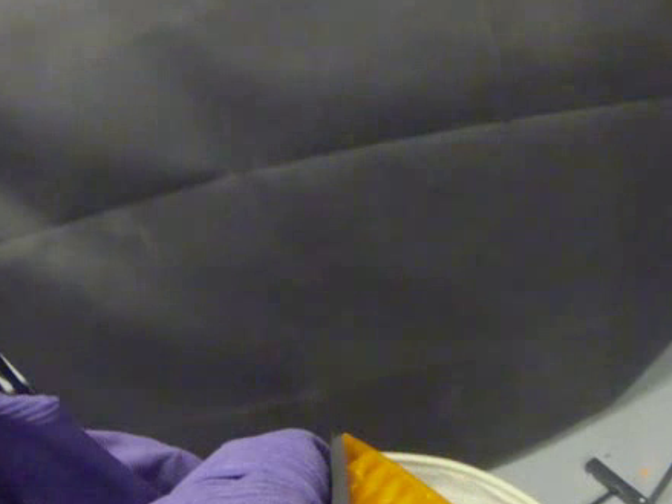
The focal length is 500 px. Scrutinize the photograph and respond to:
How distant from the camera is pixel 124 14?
44.0 centimetres

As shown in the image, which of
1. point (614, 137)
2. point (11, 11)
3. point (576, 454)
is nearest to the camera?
point (11, 11)

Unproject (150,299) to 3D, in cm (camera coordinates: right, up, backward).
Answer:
(-22.0, -6.5, -55.4)

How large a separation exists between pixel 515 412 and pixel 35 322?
0.728m

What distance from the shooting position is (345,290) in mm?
581

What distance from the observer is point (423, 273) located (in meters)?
0.582

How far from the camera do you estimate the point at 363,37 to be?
468mm

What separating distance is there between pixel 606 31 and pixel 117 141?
1.934ft

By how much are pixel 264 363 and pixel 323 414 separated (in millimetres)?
134

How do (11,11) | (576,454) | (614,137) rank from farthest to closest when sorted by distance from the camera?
(576,454) → (614,137) → (11,11)

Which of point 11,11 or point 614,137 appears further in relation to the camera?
point 614,137

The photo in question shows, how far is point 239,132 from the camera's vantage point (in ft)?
1.641

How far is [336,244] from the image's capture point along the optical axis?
557mm

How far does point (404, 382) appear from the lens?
0.658 m

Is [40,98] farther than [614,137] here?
No

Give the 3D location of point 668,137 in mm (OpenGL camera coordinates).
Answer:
(447, 169, -532)

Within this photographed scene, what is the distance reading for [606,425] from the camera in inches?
34.67

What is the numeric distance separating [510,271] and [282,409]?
371mm

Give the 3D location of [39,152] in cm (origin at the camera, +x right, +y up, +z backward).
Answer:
(-34.1, 12.9, -48.1)

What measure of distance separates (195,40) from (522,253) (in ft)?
1.559

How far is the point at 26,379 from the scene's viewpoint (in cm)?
56.1

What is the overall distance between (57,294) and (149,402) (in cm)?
21.1
